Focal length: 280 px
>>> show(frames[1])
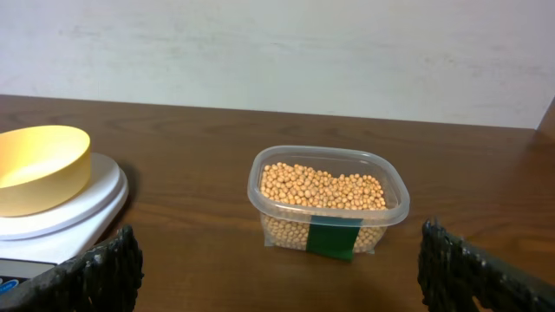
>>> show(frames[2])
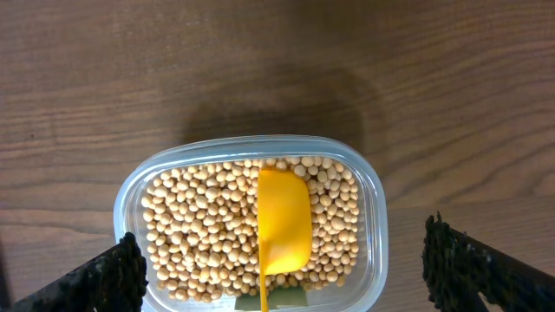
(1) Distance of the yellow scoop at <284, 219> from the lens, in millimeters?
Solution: About 164 mm.
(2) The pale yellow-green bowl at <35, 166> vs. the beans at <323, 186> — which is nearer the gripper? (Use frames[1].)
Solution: The beans.
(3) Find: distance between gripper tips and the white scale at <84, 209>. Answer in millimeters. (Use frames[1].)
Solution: About 277 mm.
